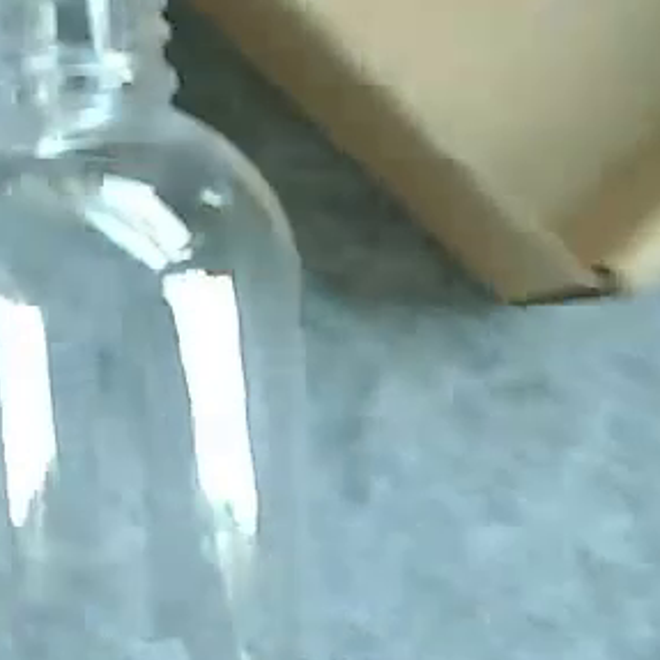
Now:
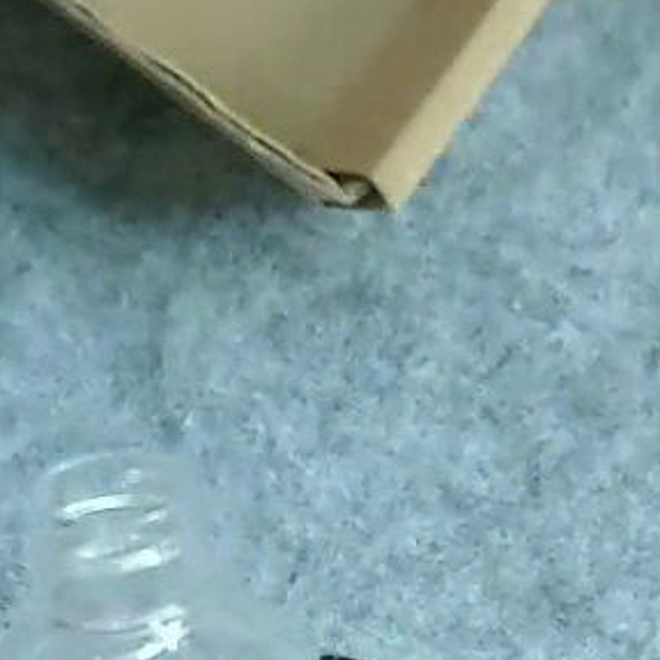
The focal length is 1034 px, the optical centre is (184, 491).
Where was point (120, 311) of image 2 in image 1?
[329, 385]
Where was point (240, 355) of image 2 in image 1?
[425, 430]
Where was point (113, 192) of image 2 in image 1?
[338, 287]
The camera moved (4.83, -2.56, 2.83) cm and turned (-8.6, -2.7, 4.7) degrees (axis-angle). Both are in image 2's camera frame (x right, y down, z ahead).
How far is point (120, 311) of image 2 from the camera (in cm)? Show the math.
Match in image 1: (329, 385)
Lens distortion: small
Without the rotation = (329, 385) rotated by (8.6, 2.7, -4.7) degrees = (368, 209)
Shift in x = 368 − 120 = 248 px
Pixels from centre = 368 − 184 = 184 px
Depth = (focal length × move right − pixels from centre × move ahead) / shift = (1034 × 4.83 − 184 × 2.83) / 248 = (4994.22 − 520.72) / 248 = 4473.5 / 248 = 18.0 cm
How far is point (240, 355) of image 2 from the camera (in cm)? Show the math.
Match in image 1: (425, 430)
Lens distortion: small
Without the rotation = (425, 430) rotated by (8.6, 2.7, -4.7) degrees = (470, 248)
Shift in x = 470 − 240 = 230 px
Pixels from centre = 470 − 184 = 286 px
Depth = (focal length × move right − pixels from centre × move ahead) / shift = (1034 × 4.83 − 286 × 2.83) / 230 = (4994.22 − 809.38) / 230 = 4184.84 / 230 = 18.2 cm
